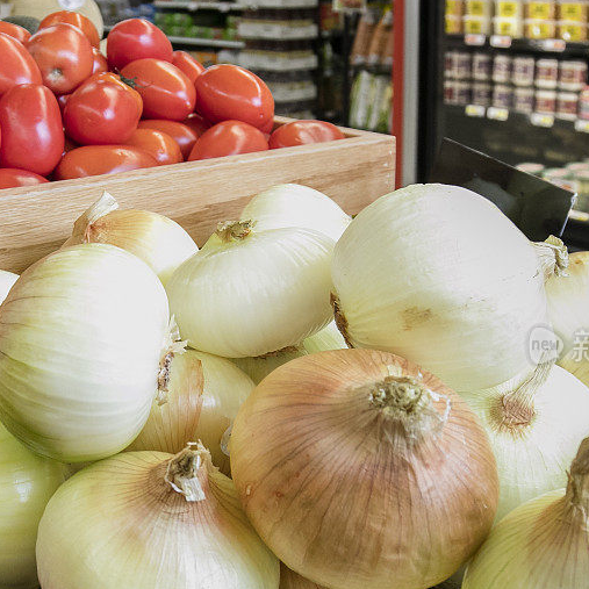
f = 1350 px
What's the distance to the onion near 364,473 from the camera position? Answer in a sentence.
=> The onion near 364,473 appears at a camera distance of 0.526 meters.
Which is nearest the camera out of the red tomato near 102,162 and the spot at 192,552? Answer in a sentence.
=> In the depth comparison of the red tomato near 102,162 and the spot at 192,552, the closer one is the spot at 192,552.
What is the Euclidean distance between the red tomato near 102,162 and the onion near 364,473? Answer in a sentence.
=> The segment joining the red tomato near 102,162 and the onion near 364,473 has a length of 0.439 meters.
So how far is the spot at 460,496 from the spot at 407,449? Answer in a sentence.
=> Taking depth into account, the spot at 460,496 and the spot at 407,449 are 0.030 meters apart.
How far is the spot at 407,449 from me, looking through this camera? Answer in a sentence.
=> Along the camera's viewing axis, the spot at 407,449 is 0.526 meters out.
